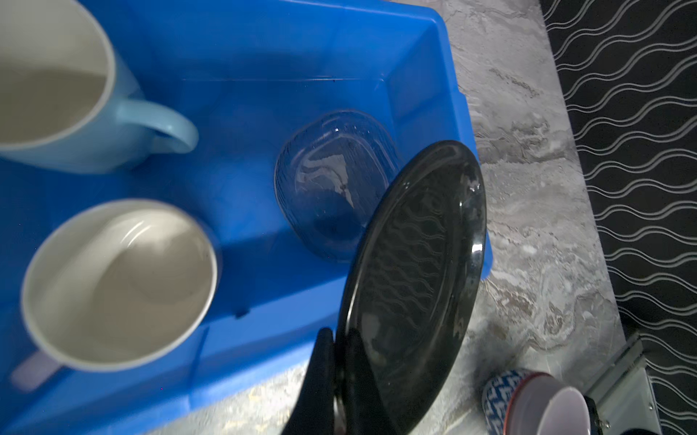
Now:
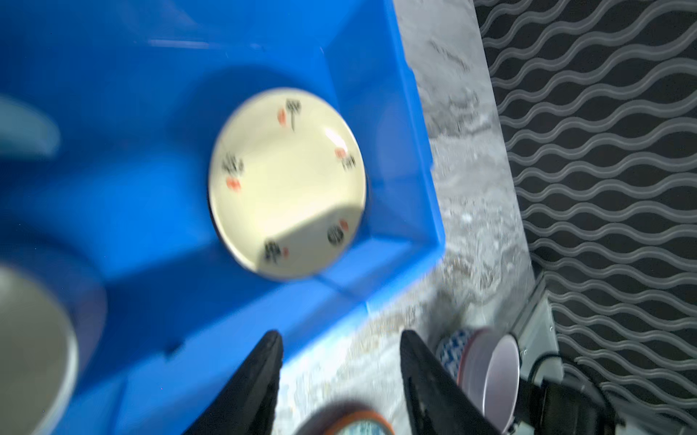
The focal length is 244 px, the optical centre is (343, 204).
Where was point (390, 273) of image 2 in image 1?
hidden
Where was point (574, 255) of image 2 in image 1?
[683, 317]
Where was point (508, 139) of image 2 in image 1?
[588, 170]
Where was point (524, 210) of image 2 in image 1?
[609, 253]
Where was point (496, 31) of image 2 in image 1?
[575, 56]
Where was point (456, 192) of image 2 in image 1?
[516, 220]
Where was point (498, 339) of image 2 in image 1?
[559, 388]
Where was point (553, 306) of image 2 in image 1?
[654, 380]
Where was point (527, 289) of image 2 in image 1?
[613, 348]
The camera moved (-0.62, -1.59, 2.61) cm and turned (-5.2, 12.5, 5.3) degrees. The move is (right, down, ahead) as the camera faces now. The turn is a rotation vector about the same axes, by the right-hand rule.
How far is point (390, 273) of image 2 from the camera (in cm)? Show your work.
In image 1: hidden, so can't triangulate
Depth by eye ≈ 20.6 cm
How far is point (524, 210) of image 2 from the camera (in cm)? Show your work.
In image 1: (609, 253)
Lens distortion: small
With the camera's turn undone = (609, 253) rotated by (5.2, -12.5, -5.3) degrees = (514, 206)
Disparity in x = 514 - 524 = -10 px
Pixels from centre = 514 - 343 = 171 px
Depth = (focal length × move right - pixels from centre × move ahead) / disparity = (244 × (-0.62) - 171 × 2.61) / (-10) = (-151.28 - 446.31) / (-10) = -597.59 / (-10) = 59.8 cm
